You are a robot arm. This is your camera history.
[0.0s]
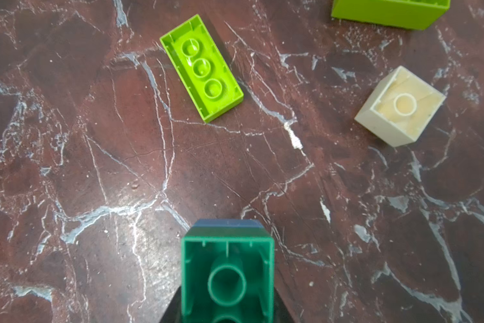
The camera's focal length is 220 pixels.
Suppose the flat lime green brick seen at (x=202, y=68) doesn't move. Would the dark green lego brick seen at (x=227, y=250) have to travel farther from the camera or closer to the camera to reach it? Farther.
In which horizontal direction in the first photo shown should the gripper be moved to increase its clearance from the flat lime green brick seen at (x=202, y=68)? Right.
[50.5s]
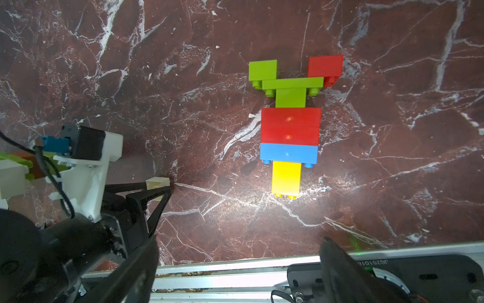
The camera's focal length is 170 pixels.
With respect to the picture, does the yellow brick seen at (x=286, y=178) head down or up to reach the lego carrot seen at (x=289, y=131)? Up.
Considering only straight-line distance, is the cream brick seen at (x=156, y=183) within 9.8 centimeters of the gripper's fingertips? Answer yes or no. No.
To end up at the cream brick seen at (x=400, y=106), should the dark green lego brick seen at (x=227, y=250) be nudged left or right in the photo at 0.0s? Right.
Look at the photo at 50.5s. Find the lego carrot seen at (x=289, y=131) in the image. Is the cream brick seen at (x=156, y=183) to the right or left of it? Left.
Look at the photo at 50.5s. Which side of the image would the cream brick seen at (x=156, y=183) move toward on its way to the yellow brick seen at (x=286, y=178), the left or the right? Right.
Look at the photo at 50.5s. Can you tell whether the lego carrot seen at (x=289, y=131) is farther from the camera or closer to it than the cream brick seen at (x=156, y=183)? Closer.
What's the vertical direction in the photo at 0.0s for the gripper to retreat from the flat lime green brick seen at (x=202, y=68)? Down.
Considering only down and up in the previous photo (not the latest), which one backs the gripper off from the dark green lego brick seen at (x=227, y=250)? Down.
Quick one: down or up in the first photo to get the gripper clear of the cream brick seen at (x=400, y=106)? Down.
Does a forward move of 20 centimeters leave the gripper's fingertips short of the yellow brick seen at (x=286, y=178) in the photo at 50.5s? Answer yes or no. No.
